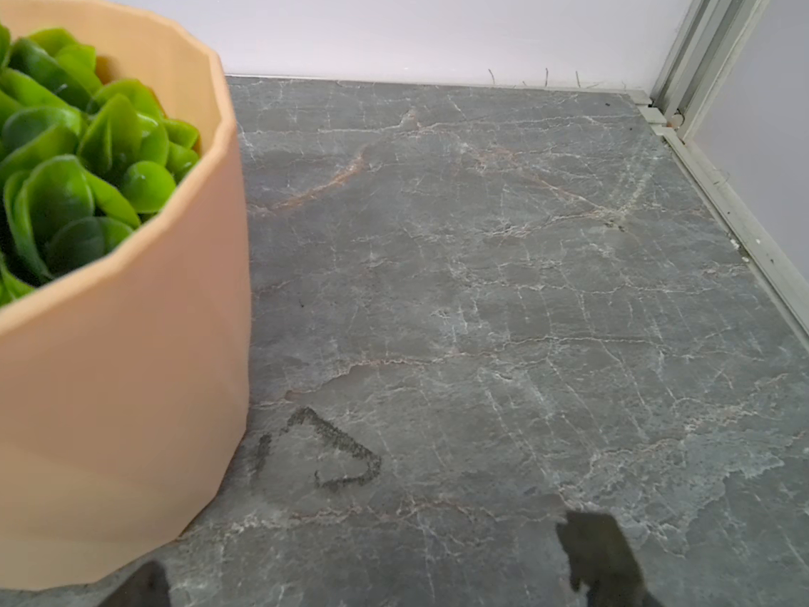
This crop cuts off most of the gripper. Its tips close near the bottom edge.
Lining up with the plant pot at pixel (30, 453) — what's the left/right and up/down move for the gripper? Answer in centimeters. Say it as you would aloud.
Left: seven centimetres, up: two centimetres
Going 3.6 centimetres along the direction the fingers point: short of the plant pot still? Write 1 for yes and 0 for no.
0
